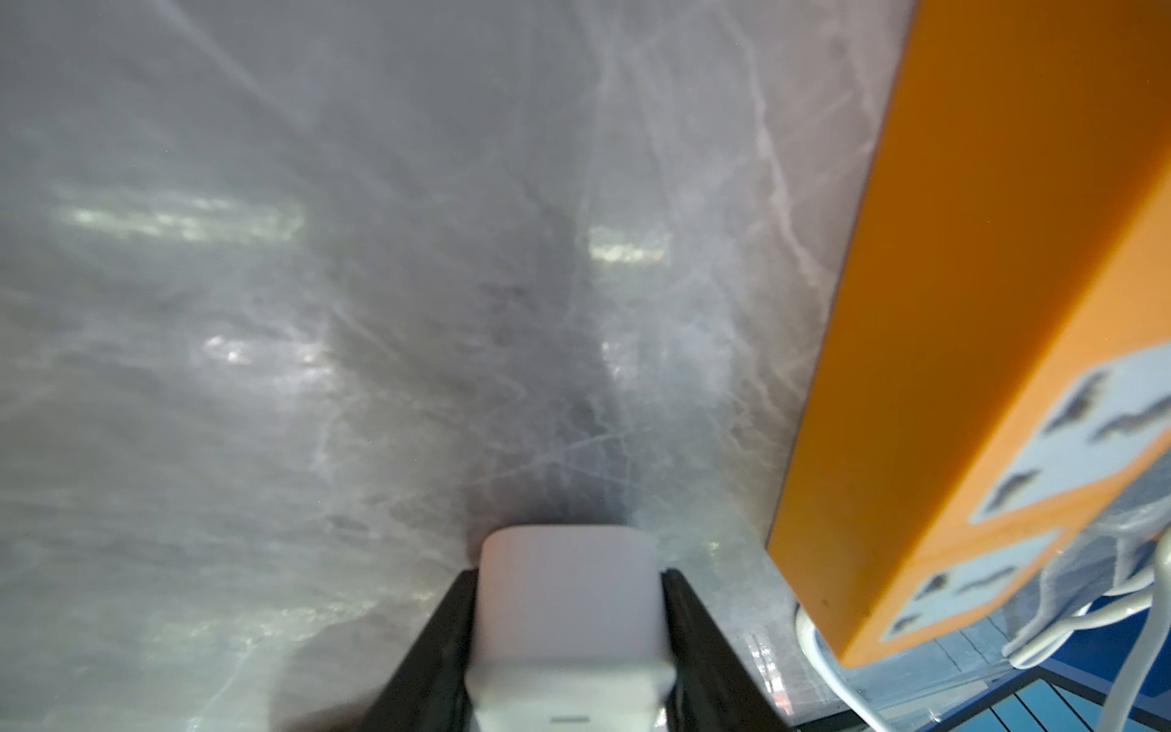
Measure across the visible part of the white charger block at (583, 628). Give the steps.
Real size ≈ 3.6 cm
Edge pixels: (473, 628), (666, 628)
Apparent size = 666 − 473 = 193 px
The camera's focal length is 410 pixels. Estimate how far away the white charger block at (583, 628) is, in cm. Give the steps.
Depth = focal length × real size / apparent size = 410 × 3.6 / 193 = 7.6 cm
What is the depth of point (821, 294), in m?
0.08
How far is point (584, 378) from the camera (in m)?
0.07
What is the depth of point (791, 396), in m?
0.09
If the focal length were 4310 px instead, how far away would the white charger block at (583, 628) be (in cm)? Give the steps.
Depth = focal length × real size / apparent size = 4310 × 3.6 / 193 = 80.4 cm
